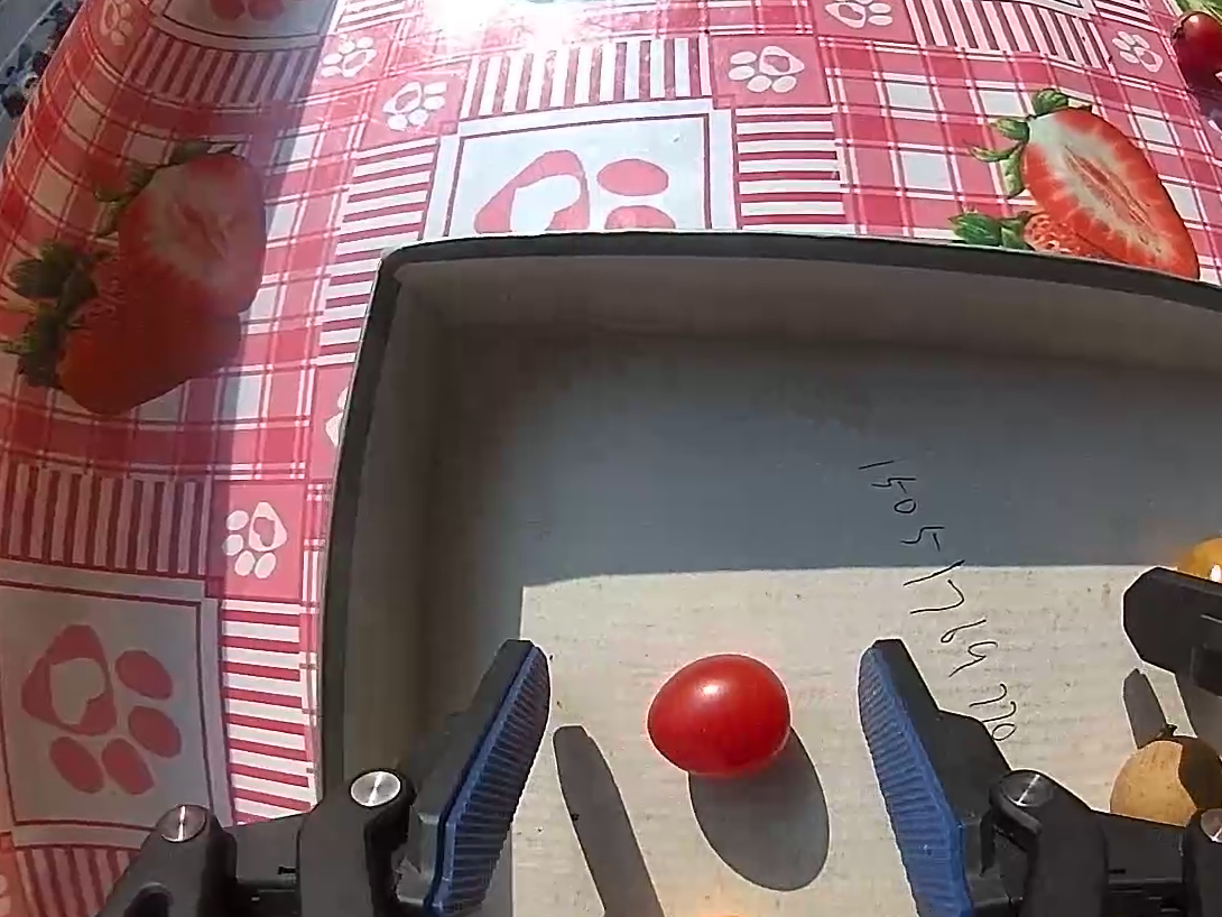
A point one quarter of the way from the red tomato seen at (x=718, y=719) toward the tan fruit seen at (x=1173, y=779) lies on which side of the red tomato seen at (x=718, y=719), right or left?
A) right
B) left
A
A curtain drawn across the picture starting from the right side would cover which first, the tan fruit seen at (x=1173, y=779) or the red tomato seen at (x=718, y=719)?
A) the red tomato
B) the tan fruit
B
